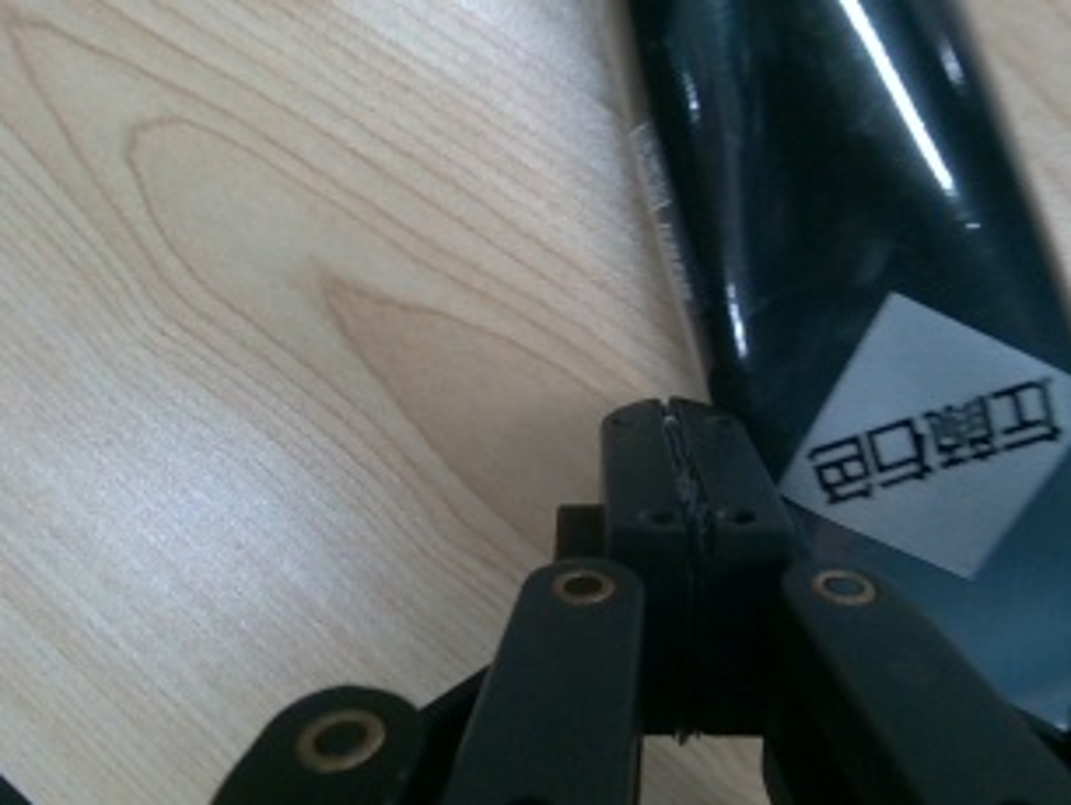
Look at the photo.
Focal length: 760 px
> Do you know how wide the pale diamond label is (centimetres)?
2.9 cm.
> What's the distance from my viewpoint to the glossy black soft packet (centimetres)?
9.2 cm.
